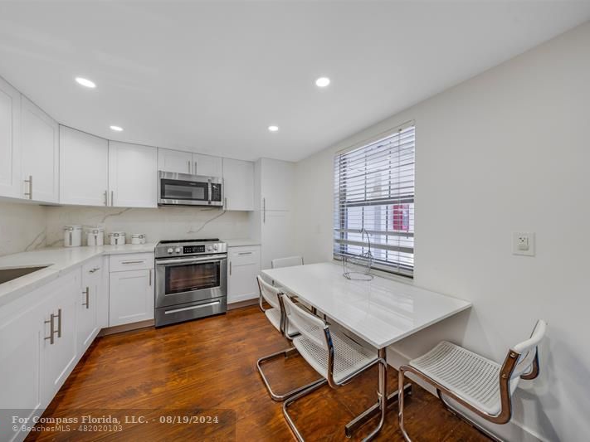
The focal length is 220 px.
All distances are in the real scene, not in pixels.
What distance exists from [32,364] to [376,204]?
2.69 m

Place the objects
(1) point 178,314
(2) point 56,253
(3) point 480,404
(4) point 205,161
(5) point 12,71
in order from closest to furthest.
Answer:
(3) point 480,404 → (5) point 12,71 → (2) point 56,253 → (1) point 178,314 → (4) point 205,161

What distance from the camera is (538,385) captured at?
117 cm

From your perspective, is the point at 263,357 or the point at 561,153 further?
the point at 263,357

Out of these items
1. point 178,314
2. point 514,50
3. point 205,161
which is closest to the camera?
point 514,50

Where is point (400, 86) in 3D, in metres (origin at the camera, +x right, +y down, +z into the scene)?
(0.75, -0.96, 1.55)

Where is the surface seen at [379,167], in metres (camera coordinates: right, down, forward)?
(0.84, -0.54, 2.18)

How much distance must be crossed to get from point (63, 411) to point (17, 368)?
61 centimetres

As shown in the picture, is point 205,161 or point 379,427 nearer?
point 379,427

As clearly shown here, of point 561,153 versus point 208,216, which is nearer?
point 561,153

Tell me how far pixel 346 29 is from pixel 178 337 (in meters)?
3.01

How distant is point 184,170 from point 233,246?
1.26 meters

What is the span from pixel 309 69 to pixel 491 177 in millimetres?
1335

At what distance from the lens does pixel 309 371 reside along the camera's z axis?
188 cm

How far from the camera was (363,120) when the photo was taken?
209cm

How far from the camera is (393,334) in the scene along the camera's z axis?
1.09m

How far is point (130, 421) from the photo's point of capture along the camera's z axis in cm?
143

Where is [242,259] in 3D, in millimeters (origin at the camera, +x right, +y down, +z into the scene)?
(-745, 543, 3156)

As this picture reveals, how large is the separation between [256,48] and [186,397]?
2350mm

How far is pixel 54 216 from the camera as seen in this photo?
259 cm

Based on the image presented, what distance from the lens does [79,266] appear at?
189cm

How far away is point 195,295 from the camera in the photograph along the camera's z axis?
281 cm

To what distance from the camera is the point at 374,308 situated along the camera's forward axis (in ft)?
4.53
